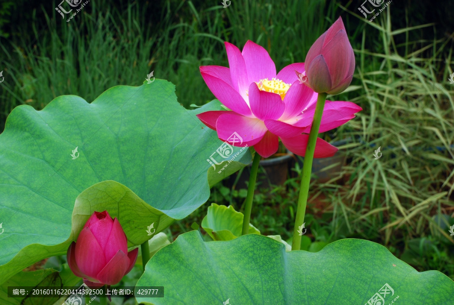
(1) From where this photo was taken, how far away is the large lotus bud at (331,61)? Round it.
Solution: 28in
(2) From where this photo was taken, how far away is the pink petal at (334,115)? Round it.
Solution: 31in
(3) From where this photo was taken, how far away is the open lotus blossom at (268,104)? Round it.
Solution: 32in
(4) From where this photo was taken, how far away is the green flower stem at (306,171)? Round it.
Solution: 29in
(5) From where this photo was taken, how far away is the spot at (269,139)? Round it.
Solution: 33in
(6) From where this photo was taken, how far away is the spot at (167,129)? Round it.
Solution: 41in
